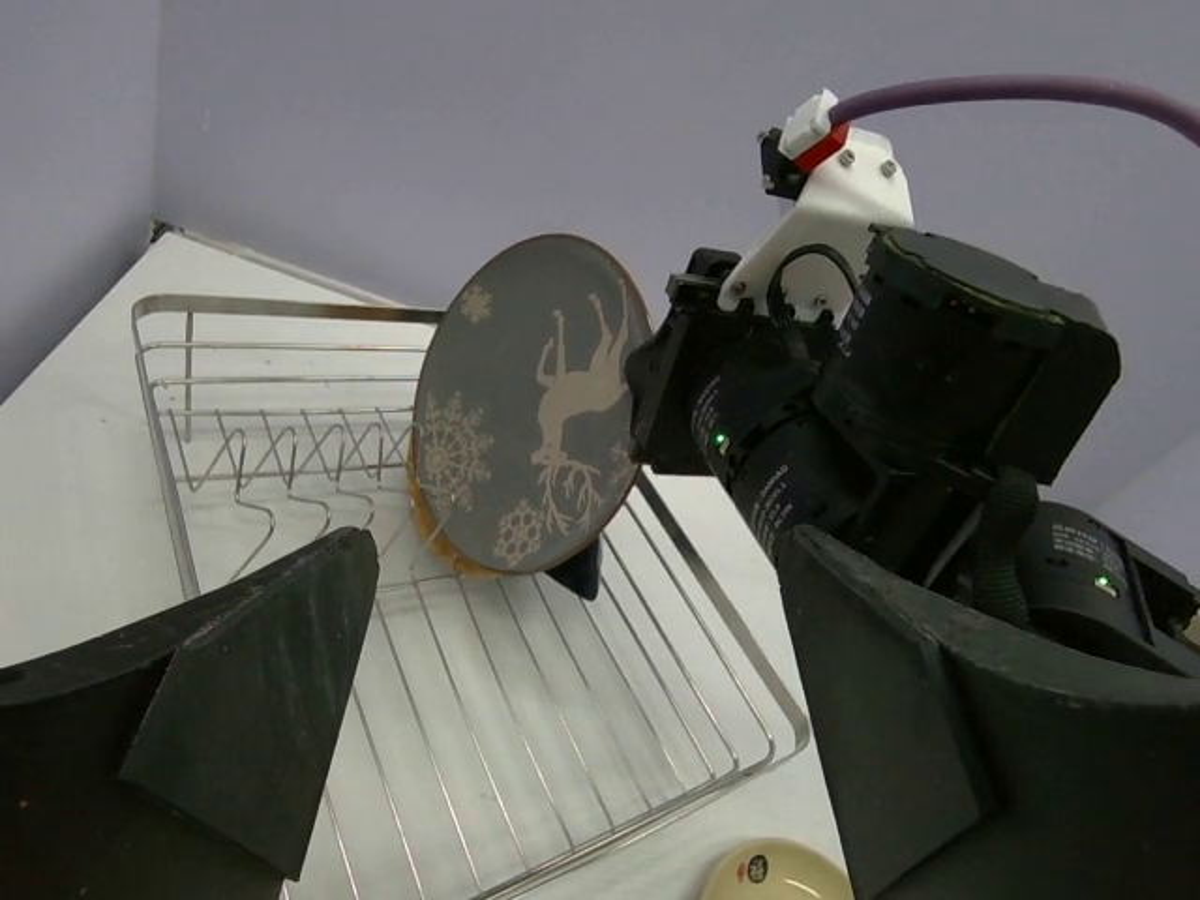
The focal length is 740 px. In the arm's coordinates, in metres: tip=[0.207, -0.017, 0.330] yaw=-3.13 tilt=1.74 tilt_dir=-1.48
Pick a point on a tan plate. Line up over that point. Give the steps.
Tan plate: pixel (764, 870)
Going straight down, the gripper lands: below the image
Error right in the image ≈ 0.263 m
Error up in the image ≈ 0.085 m
Image right, in the arm's axes = (cos(yaw), sin(yaw)) = (cos(-3.13), sin(-3.13)) = (-1.000, -0.012)
Image up, in the arm's axes = (-sin(yaw), cos(yaw)) = (0.012, -1.000)
Move = error right × image right + error up × image up = 0.263 × (-1.000, -0.012) + 0.085 × (0.012, -1.000) = (-0.262, -0.088) m
Target = tip + move = (0.207, -0.017) + (-0.262, -0.088) = (-0.055, -0.105) m
Length of the move = √((-0.262)² + (-0.088)²) = 0.276 m
Lined up already (within 0.02 m)? 0.276 ≥ 0.02, so no
